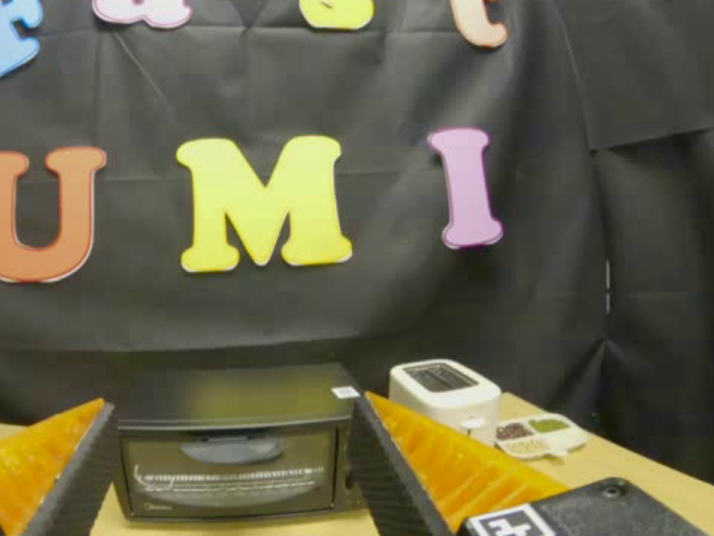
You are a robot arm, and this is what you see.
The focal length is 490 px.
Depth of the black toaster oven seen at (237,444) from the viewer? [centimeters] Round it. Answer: 52 centimeters.
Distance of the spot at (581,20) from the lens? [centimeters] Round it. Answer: 115 centimeters.
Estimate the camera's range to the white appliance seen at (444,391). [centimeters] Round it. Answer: 71 centimeters.
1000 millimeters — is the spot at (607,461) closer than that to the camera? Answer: Yes.
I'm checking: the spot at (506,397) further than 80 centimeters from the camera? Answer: Yes.
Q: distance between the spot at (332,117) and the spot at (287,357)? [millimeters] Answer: 595 millimeters.
